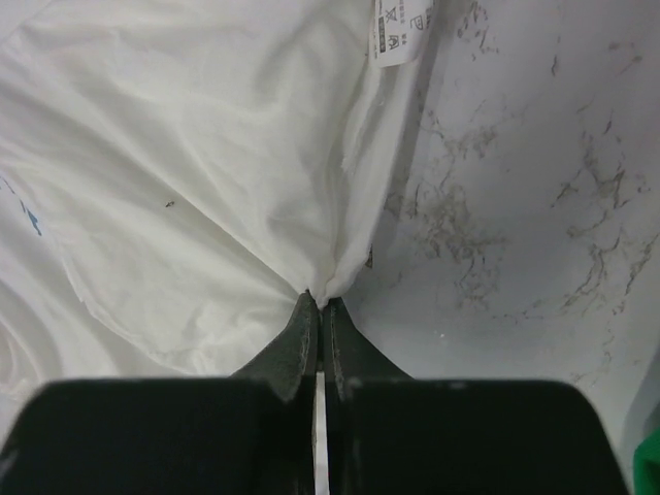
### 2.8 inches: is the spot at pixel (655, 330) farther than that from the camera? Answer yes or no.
yes

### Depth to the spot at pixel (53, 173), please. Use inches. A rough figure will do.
7

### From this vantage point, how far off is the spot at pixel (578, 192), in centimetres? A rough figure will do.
11

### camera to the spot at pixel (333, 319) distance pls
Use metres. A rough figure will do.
0.12

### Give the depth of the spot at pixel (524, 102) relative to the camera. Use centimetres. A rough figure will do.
11

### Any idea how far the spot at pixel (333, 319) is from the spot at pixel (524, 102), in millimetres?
79

